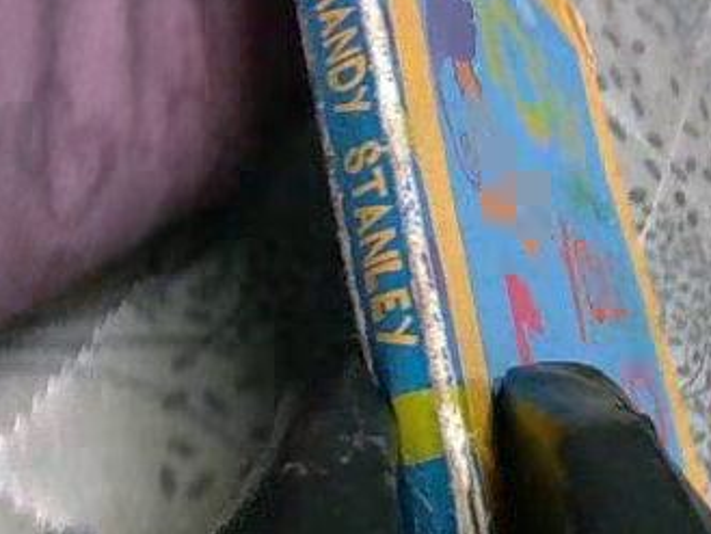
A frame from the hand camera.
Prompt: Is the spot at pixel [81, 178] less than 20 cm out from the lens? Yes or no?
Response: yes

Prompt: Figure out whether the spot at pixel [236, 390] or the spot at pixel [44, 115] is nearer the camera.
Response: the spot at pixel [44, 115]

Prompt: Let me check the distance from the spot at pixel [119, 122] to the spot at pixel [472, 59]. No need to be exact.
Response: 6 cm

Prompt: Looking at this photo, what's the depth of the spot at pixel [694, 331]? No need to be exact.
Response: 24 cm

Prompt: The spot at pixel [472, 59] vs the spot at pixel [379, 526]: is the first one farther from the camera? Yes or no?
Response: yes

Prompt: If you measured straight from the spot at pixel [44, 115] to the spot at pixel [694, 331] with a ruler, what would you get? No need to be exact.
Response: 20 cm

